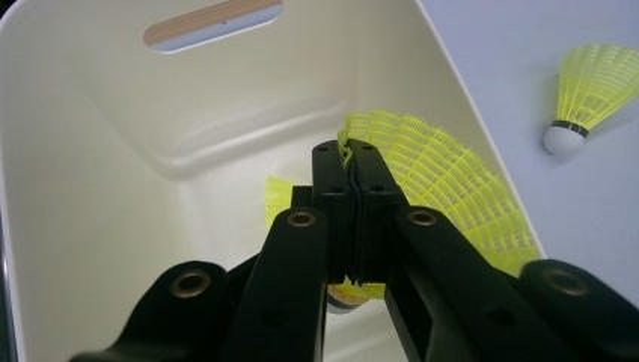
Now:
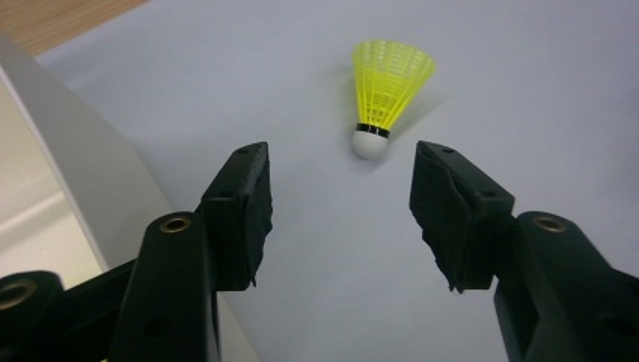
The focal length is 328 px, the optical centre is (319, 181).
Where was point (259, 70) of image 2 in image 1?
[463, 54]
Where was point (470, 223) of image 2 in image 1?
on the gripper
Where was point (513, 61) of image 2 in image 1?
out of view
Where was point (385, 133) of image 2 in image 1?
[584, 132]
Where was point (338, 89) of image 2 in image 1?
[533, 86]
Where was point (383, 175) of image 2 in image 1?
[565, 173]
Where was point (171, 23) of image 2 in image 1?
out of view
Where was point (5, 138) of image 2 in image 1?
[281, 67]
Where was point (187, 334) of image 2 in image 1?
on the gripper
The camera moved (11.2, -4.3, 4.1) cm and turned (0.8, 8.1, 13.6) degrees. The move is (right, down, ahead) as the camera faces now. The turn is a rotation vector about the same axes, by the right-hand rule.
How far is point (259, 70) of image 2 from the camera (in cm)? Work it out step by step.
In image 1: (463, 54)
Lens distortion: small
With the camera's turn undone = (463, 54) rotated by (-0.8, -8.1, -13.6) degrees = (379, 41)
Disparity in x = 379 - 259 = 120 px
Pixels from centre = 379 - 319 = 60 px
Depth = (focal length · move right - pixels from centre · move ahead) / disparity = (328 · 11.2 - 60 · 4.1) / 120 = (3673.6 - 246) / 120 = 3427.6 / 120 = 28.6 cm
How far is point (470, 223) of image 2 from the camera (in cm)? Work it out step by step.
In image 1: it moves with the camera, so can't triangulate
Estimated depth ≈ 7.8 cm
